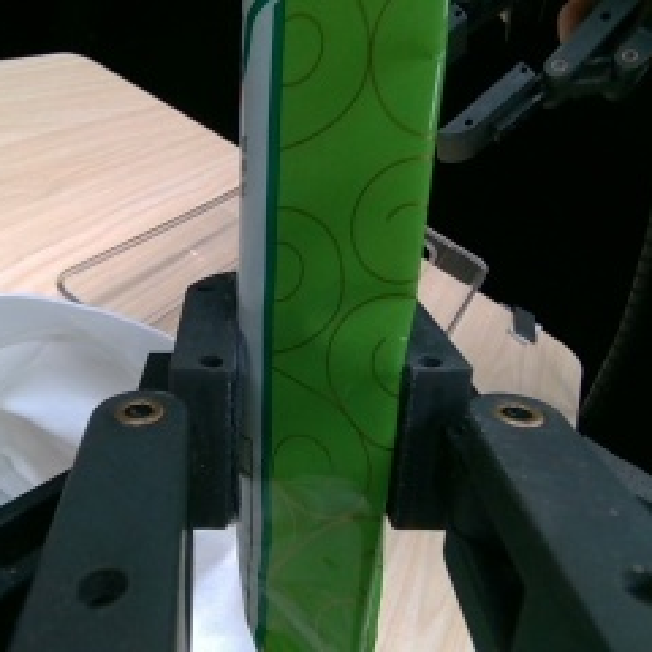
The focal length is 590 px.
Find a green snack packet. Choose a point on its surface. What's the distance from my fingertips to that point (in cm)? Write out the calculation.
Where the fingertips would meet: at (307, 336), depth: about 11.2 cm
Green snack packet: at (340, 55), depth: about 6.9 cm
Forward = object depth - fingertip depth = 6.9 - 11.2 = -4.3 cm
Right of the fingertips: about 0.0 cm
Down from the fingertips: about -3.4 cm
Total distance = sqrt(forward^2 + right^2 + down^2) = sqrt((-4.3)^2 + 0.0^2 + (-3.4)^2) = 5.5 cm
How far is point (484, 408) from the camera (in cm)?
7.8
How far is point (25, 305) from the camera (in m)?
0.198
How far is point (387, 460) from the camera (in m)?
0.085
